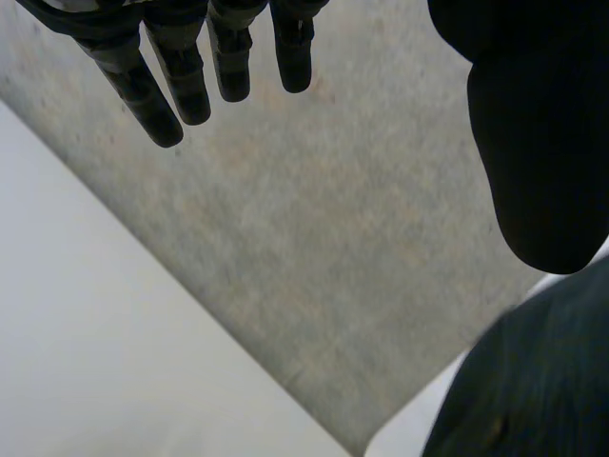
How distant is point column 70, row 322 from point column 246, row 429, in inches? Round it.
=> Approx. 10 in
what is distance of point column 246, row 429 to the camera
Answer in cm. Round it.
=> Approx. 48 cm
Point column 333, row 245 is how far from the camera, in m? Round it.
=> Approx. 0.50 m
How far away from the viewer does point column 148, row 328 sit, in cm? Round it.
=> Approx. 47 cm
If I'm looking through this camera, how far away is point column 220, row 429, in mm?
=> Approx. 457 mm
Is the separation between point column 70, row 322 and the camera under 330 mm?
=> No
